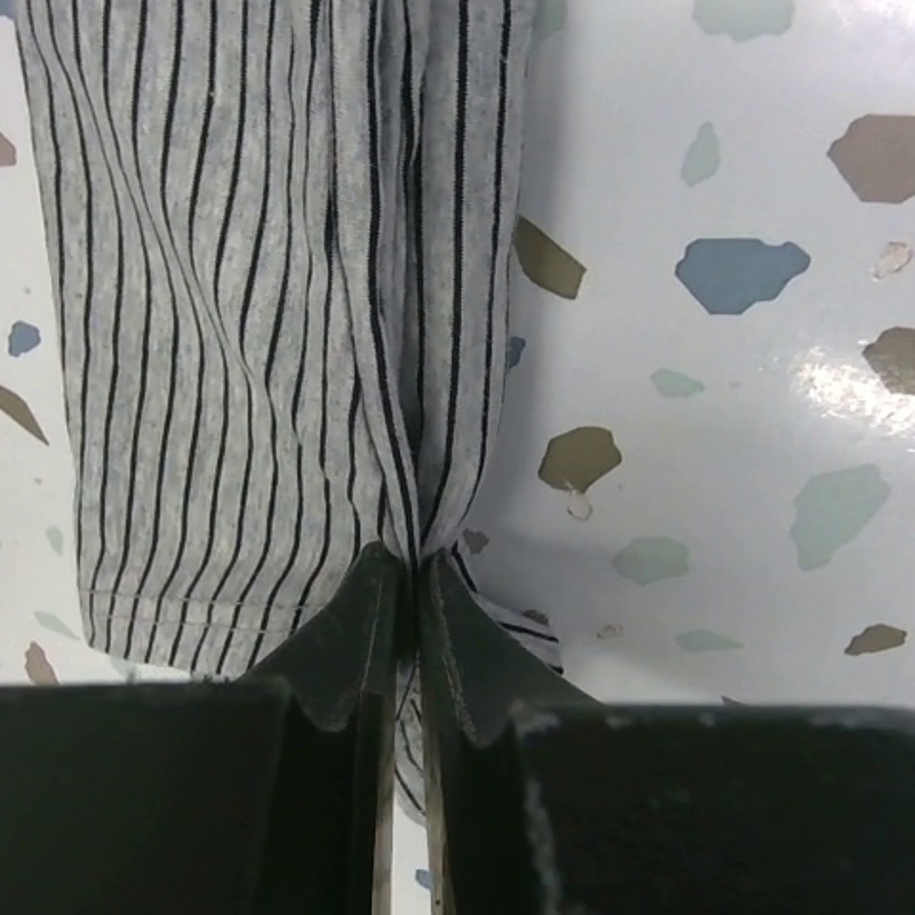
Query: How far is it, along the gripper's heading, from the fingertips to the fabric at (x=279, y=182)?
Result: 38 mm
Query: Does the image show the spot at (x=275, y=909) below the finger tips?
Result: Yes
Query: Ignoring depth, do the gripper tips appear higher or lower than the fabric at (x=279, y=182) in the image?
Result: Lower
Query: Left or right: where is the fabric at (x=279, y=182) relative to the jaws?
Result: Left
